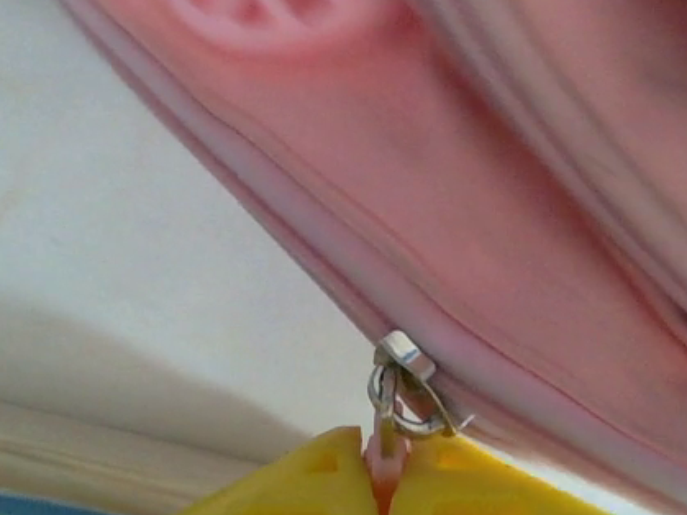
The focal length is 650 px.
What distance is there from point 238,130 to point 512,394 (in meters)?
0.062

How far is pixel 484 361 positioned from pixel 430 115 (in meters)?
0.042

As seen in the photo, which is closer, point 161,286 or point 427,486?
point 427,486

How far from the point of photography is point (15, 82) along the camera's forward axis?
143mm

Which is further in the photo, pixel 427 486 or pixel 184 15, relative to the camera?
pixel 184 15

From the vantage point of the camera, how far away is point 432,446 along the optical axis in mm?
85

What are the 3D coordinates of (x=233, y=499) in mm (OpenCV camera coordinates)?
(-12, 27, 73)

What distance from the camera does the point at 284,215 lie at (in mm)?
108

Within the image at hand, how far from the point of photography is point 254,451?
159mm

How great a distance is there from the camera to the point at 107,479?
139 millimetres

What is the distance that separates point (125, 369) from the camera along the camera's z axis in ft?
0.509

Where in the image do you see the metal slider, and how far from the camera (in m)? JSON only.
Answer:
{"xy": [407, 373], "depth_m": 0.099}

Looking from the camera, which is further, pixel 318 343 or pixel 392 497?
pixel 318 343

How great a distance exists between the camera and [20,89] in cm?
14.3

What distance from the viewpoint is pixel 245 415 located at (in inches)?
6.20

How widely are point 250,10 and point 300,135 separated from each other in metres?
0.023

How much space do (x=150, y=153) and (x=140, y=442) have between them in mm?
67

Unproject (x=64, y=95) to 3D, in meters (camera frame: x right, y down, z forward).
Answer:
(-0.062, -0.036, 0.143)
